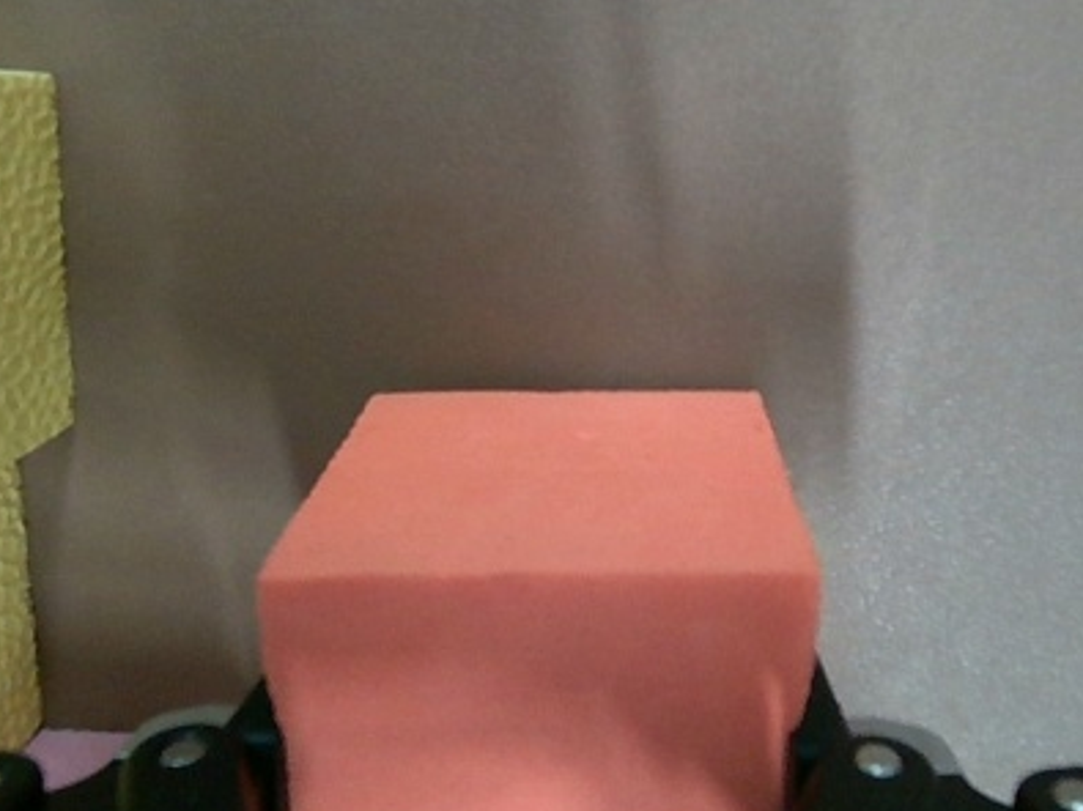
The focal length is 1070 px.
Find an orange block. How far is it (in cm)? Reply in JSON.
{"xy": [541, 604], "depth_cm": 11.4}
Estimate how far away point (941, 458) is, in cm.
17.3
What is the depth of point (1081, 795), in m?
0.105
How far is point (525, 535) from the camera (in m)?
0.121
